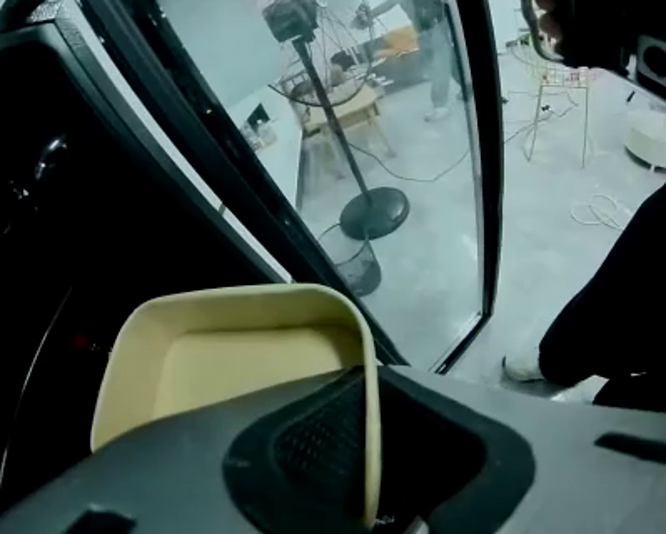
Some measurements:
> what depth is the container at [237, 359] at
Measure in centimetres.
Roughly 14.5 centimetres.
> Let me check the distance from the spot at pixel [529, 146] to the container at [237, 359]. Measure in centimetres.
Roughly 182.7 centimetres.
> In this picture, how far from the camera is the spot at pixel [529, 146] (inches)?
Roughly 46.4 inches.
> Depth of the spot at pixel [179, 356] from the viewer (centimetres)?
Roughly 15.2 centimetres.
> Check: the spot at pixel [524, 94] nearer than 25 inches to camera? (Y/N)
N.
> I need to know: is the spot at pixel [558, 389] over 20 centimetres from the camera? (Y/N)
Y.
